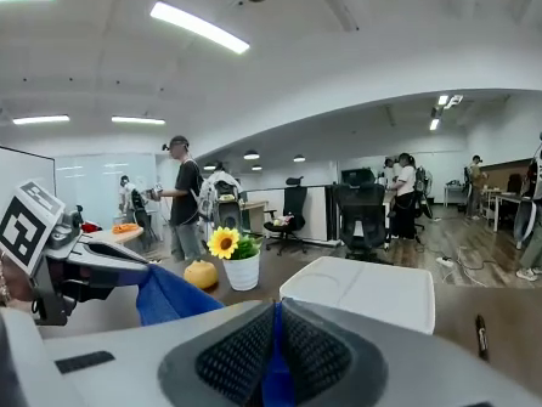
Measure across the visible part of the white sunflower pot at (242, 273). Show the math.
Real size ~ 8.7 cm
Edges: (227, 276), (258, 270)
Size in pixels = sqrt((258 - 227)**2 + (276 - 270)**2) = 32 px
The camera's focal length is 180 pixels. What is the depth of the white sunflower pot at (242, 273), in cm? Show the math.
Depth = focal length * real size / size in pixels = 180 * 8.7 / 32 = 48.9 cm
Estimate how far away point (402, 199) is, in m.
2.618
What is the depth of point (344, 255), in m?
2.394
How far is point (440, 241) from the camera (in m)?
2.420
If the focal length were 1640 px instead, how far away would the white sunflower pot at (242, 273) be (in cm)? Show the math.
Depth = focal length * real size / size in pixels = 1640 * 8.7 / 32 = 445.9 cm
